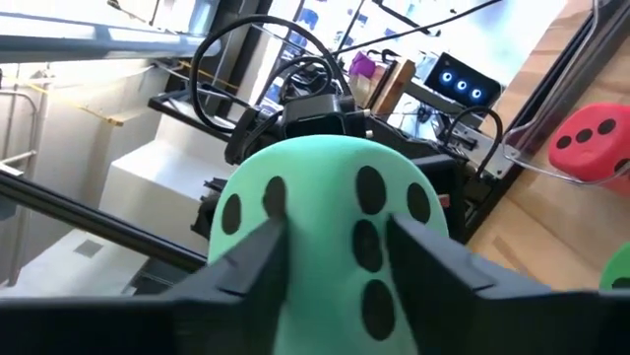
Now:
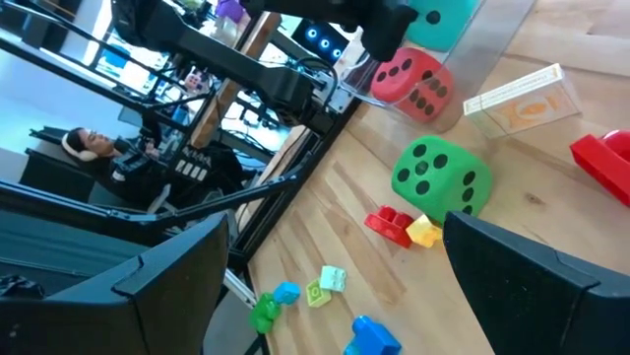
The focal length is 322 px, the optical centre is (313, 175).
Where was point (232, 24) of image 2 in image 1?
[365, 80]
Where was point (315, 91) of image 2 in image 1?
[465, 152]
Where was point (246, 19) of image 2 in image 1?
[379, 73]
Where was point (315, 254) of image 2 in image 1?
hidden
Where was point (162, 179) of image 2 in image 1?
hidden
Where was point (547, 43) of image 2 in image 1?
out of view
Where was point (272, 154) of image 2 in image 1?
hidden
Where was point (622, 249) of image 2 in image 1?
out of view
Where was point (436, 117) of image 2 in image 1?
out of view
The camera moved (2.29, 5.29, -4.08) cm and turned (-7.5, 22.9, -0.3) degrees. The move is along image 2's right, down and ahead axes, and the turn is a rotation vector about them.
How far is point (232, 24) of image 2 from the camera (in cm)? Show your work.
Same point in image 1: (365, 80)
Lens distortion: small
With the camera's turn undone = (365, 80) rotated by (7.5, -22.9, 0.3) degrees = (234, 30)
Parallax in y = 30 - 24 = 6 px, too small to triangulate
Depth by eye ≈ 186.3 cm
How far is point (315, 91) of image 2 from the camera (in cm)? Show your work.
Same point in image 1: (465, 152)
Lens distortion: small
With the camera's turn undone = (465, 152) rotated by (7.5, -22.9, 0.3) degrees = (328, 113)
Parallax in y = 113 - 91 = 22 px
Pixels from centre = 113 - 175 = -62 px
Depth = (focal length · move down - pixels from centre · move ahead) / parallax = (322 · 5.29 - (-62) · (-4.08)) / 22 = (1703.38 - 252.96) / 22 = 1450.42 / 22 = 65.9 cm
